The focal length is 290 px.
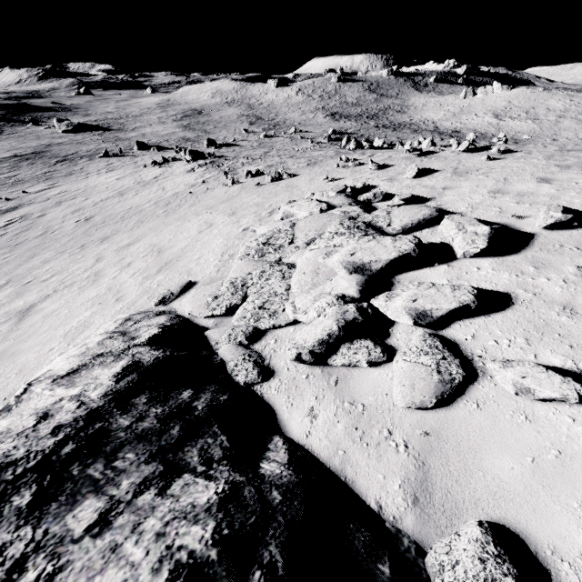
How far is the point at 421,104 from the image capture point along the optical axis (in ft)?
257

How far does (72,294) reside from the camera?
354 inches

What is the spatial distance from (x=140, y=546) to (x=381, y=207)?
8092mm

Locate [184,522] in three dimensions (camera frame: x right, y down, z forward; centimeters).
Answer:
(-80, 173, 217)

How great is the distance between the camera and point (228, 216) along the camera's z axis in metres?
11.3

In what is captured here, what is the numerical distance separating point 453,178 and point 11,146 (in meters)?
66.7

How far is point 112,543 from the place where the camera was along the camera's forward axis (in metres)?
2.05

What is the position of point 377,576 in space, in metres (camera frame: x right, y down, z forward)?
(0.61, 1.99, 2.03)

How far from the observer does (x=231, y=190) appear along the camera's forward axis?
15352 mm

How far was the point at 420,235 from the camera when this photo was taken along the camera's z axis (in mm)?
6141

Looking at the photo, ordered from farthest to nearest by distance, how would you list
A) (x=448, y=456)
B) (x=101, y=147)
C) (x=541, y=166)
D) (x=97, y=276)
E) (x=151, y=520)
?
1. (x=101, y=147)
2. (x=97, y=276)
3. (x=541, y=166)
4. (x=448, y=456)
5. (x=151, y=520)

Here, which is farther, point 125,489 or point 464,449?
point 464,449

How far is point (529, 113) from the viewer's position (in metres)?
55.6

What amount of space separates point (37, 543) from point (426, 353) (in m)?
3.82

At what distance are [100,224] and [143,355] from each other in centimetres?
1377

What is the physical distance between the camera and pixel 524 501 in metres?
2.30

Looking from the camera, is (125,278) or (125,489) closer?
(125,489)

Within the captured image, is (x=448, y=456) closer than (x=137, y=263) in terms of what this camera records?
Yes

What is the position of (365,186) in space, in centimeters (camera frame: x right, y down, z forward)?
(257, -361, 1010)

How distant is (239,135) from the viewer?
5184 centimetres

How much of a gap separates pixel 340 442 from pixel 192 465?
152 cm

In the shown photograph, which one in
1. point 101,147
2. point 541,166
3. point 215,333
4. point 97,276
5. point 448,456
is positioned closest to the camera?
point 448,456

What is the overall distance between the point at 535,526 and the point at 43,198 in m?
29.8
